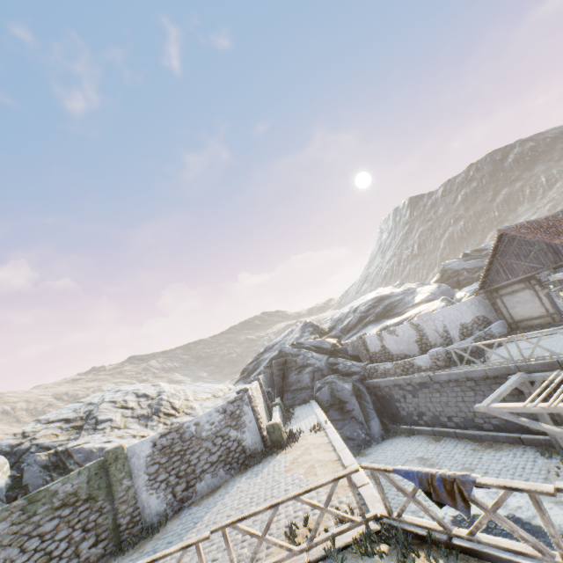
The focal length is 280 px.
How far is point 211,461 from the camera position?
1230 centimetres

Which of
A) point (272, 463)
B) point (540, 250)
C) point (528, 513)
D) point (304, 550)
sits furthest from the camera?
point (540, 250)

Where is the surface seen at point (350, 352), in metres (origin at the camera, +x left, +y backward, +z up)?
(-5.95, -24.27, -6.10)

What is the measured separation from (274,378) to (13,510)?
18.1 meters

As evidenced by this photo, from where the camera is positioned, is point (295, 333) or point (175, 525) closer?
point (175, 525)

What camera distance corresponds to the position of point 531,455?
1142cm

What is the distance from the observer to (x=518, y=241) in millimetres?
15938

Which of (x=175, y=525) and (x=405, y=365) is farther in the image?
(x=405, y=365)

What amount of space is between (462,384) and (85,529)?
1703 centimetres

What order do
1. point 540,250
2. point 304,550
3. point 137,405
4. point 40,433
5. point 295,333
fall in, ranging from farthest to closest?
point 295,333 > point 137,405 > point 40,433 > point 540,250 > point 304,550

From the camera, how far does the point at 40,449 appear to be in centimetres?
1484

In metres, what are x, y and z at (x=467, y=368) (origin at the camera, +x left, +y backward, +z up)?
(-9.36, -14.16, -4.36)

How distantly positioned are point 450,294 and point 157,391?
30081mm

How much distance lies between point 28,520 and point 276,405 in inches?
512

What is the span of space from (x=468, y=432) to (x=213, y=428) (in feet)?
41.6

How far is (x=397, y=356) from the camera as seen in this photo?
63.5ft

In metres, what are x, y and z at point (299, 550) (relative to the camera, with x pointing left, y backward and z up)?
(-0.38, -5.91, -5.65)

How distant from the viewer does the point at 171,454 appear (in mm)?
11641

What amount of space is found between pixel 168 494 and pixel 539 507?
11.9 metres

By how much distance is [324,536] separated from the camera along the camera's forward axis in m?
6.02

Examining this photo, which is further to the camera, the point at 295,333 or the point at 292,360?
the point at 295,333

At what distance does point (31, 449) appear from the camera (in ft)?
48.8

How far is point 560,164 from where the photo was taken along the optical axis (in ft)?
262
